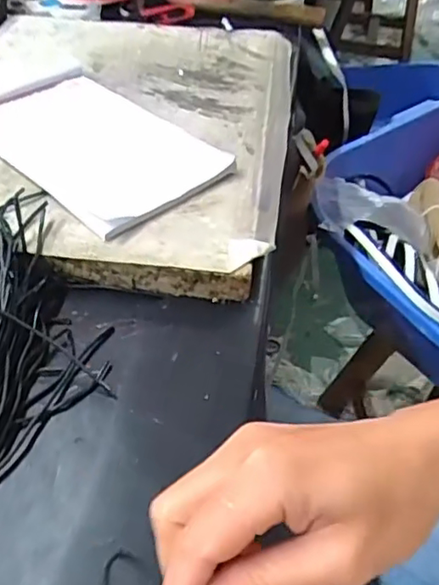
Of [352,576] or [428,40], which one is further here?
[428,40]

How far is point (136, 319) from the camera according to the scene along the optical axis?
1.259ft

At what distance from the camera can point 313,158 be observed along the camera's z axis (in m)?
0.633

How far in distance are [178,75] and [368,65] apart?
158.9 cm

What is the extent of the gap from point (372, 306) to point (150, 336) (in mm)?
398

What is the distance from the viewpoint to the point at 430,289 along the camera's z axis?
0.653 m

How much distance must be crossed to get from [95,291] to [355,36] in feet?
6.876

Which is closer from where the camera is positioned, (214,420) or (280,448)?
(280,448)

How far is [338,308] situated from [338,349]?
3.59 inches

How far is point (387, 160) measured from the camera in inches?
31.69

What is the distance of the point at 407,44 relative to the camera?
183.9 cm

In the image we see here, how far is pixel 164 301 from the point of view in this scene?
397mm

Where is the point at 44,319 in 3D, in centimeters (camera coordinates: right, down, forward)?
(-11.4, 1.8, 37.6)

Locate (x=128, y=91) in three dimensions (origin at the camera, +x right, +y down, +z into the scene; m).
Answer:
(-0.085, -0.185, 0.560)

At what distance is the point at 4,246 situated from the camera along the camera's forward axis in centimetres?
37.2

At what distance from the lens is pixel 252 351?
0.382 m

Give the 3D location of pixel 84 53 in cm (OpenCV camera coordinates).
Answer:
(-14.0, -24.3, 62.1)

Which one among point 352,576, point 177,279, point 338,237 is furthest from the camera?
point 338,237

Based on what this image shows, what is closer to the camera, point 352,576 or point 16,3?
point 352,576

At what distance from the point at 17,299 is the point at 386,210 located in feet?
1.332

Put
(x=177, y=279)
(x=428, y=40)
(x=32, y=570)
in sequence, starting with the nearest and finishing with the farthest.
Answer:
(x=32, y=570) → (x=177, y=279) → (x=428, y=40)

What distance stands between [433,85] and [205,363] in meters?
1.958

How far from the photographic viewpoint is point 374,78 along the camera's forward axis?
2046mm
